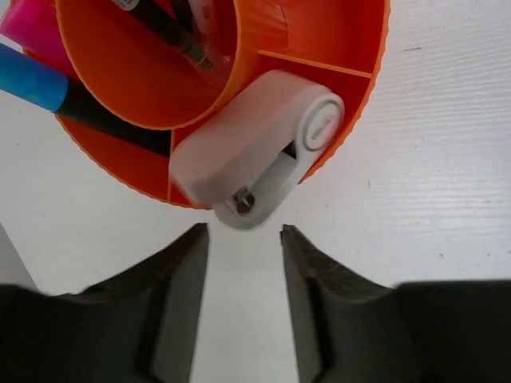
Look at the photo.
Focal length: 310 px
Coming at the blue cap seen at (27, 79) from the side opposite the gripper: is that from the right or left in the image?
left
To centre the pink cap seen at (29, 23) in a zoomed-in view, which direction should the image itself be dragged, right or left?
right
